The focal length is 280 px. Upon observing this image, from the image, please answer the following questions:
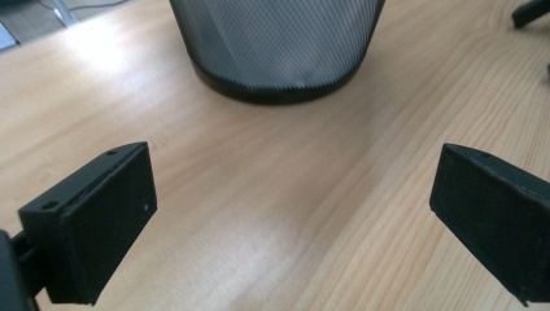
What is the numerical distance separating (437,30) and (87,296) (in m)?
0.41

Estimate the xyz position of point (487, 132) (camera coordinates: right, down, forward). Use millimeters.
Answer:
(183, -20, 241)

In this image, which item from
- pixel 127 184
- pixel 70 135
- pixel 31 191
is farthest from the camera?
pixel 70 135

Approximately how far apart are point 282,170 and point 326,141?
0.05 m

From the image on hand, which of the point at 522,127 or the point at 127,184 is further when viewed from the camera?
the point at 522,127

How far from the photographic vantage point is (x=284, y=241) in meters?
0.19

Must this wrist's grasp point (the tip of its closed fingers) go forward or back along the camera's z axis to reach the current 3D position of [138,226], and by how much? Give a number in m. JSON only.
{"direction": "back", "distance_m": 0.028}

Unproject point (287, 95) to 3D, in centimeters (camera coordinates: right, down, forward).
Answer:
(1.1, -5.4, 25.3)

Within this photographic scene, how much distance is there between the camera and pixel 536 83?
28.1cm

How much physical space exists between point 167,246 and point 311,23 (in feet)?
0.62

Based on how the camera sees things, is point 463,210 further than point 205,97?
No

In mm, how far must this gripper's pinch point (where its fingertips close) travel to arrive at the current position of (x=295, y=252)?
94

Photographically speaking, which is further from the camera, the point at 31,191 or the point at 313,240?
the point at 31,191

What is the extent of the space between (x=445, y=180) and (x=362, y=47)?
0.20 metres

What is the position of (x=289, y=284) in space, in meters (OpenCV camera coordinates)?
(0.009, 0.079, 0.172)

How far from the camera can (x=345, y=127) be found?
245mm

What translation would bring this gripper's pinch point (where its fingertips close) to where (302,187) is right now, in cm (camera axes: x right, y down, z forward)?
(1.1, 2.2, 10.0)

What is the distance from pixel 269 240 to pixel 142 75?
0.22m

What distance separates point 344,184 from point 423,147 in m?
0.08

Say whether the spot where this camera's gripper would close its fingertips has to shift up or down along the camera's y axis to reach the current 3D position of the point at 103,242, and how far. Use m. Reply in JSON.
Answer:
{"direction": "down", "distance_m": 0.019}

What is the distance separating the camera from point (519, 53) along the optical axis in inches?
12.17

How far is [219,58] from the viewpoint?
0.25 meters

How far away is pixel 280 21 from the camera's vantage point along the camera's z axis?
0.21m

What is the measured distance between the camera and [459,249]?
183mm

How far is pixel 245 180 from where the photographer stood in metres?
0.21

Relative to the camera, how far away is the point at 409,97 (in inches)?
10.48

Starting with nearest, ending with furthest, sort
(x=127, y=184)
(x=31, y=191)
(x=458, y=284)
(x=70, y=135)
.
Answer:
1. (x=127, y=184)
2. (x=458, y=284)
3. (x=31, y=191)
4. (x=70, y=135)
